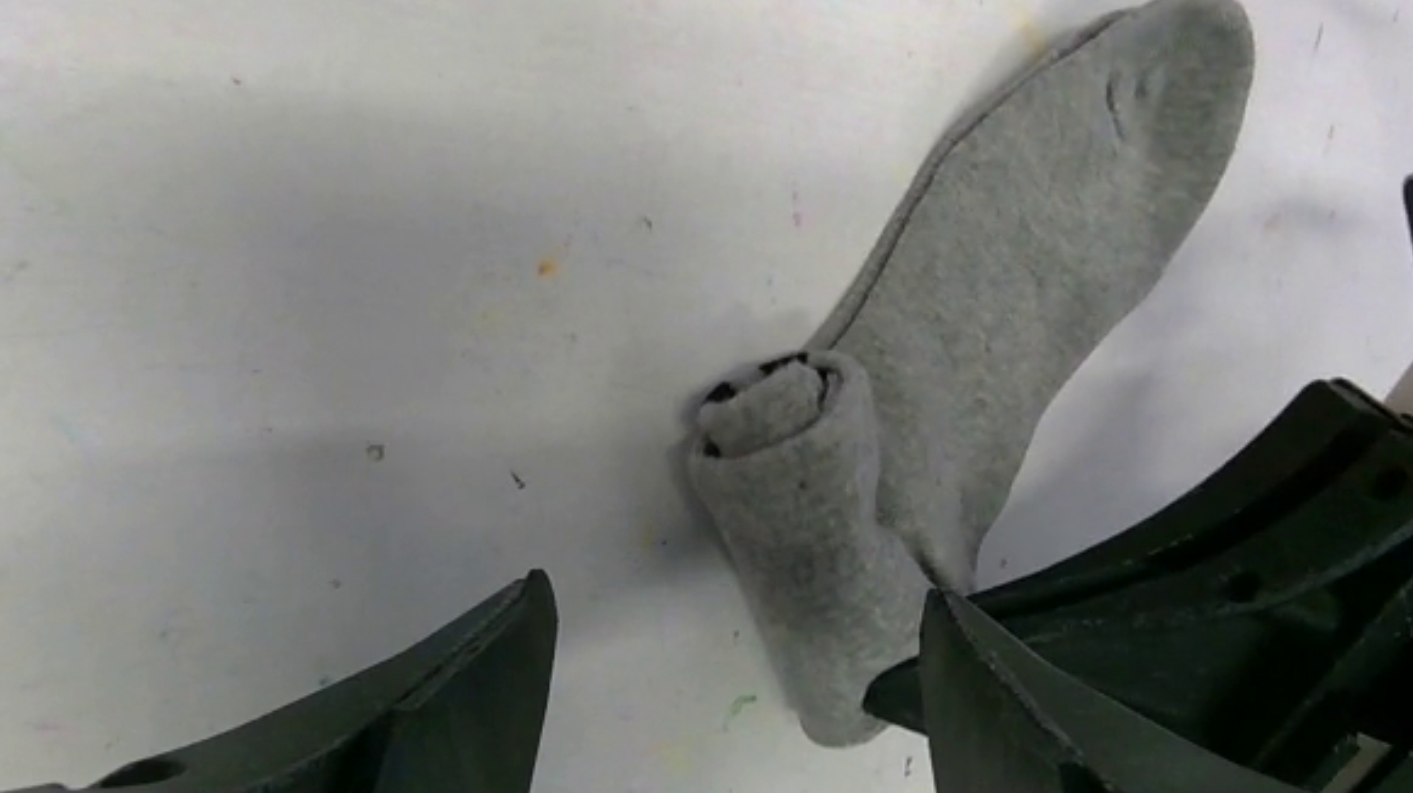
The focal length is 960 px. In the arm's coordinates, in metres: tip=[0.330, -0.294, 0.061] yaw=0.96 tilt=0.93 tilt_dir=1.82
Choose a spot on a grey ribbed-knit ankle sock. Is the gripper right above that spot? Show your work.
Grey ribbed-knit ankle sock: pixel (857, 460)
Spot straight below the gripper: (582, 539)
Error right in the picture ≈ 0.049 m
Error up in the picture ≈ 0.014 m
Picture right, in the arm's axes = (cos(yaw), sin(yaw)) = (cos(0.96), sin(0.96)) = (0.574, 0.819)
Picture up, in the arm's axes = (-sin(yaw), cos(yaw)) = (-0.819, 0.574)
Move = error right · picture right + error up · picture up = 0.049 · (0.574, 0.819) + 0.014 · (-0.819, 0.574) = (0.017, 0.048) m
New position = tip + move = (0.330, -0.294) + (0.017, 0.048) = (0.347, -0.246) m
Length of the move = √(0.017² + 0.048²) = 0.051 m
Lined up (within 0.02 m)? 0.051 ≥ 0.02, so no
